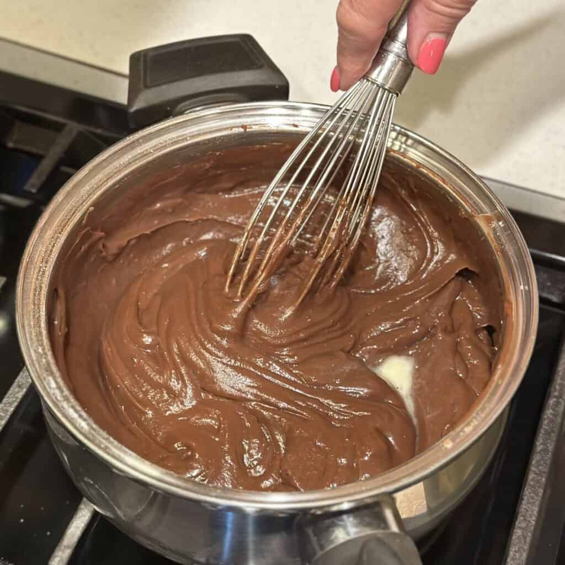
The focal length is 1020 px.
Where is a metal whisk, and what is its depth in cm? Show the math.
Location: (315, 175)
Endpoints: (255, 296), (406, 1)
Size in the image = √((406 - 255)² + (296 - 1)²) = 331 px
Actual size ≈ 13.7 cm
Distance from the camera = focal length × actual size / size in the image = 1020 × 13.7 / 331 = 42.2 cm
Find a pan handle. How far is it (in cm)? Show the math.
Location: (200, 76)
Endpoints: (128, 88), (276, 65)
Size in the image = √((276 - 128)² + (88 - 65)²) = 150 px
Actual size ≈ 6.2 cm
Distance from the camera = focal length × actual size / size in the image = 1020 × 6.2 / 150 = 42.2 cm
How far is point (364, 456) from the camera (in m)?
0.390
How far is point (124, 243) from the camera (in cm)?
43.3
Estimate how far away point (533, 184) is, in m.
0.484
